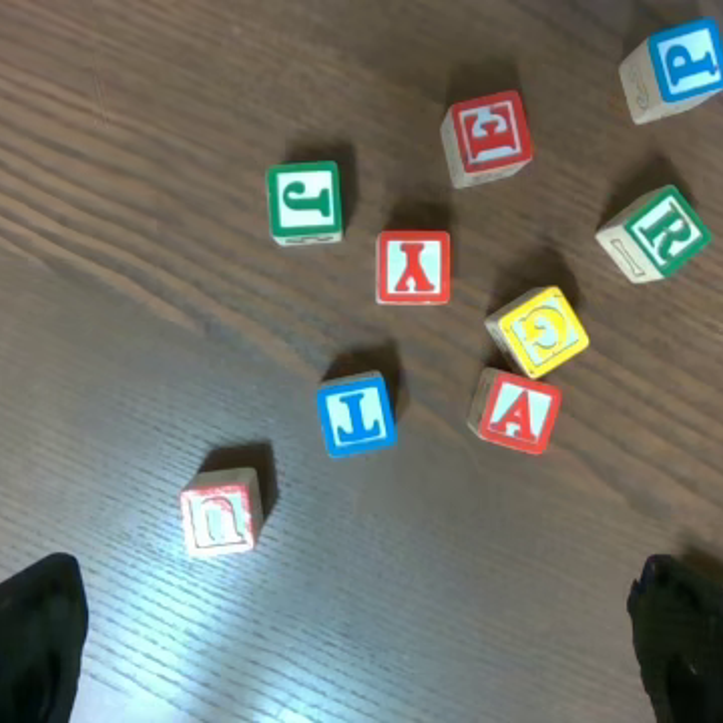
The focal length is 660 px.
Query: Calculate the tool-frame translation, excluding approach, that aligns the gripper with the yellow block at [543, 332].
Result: 0.081 meters right and 0.039 meters down
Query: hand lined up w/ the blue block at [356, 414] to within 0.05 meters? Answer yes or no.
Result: no
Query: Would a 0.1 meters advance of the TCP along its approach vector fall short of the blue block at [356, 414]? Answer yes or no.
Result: yes
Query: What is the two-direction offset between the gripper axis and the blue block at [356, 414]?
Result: 0.001 meters right and 0.071 meters down
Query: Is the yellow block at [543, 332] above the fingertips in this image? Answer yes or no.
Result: yes
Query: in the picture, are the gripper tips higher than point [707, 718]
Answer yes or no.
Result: yes
